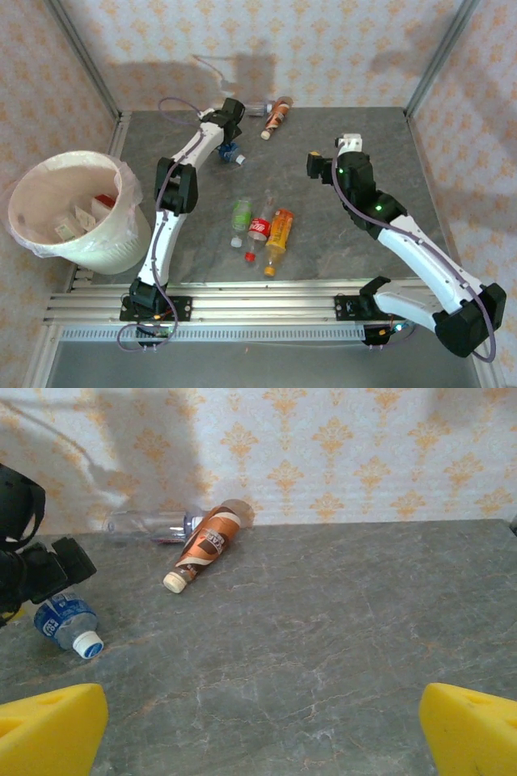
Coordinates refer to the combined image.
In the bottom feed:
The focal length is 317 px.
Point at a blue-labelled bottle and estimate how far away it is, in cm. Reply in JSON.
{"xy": [64, 621], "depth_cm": 40.5}
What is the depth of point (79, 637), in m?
0.407
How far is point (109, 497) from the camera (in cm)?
57.7
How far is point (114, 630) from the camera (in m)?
0.457
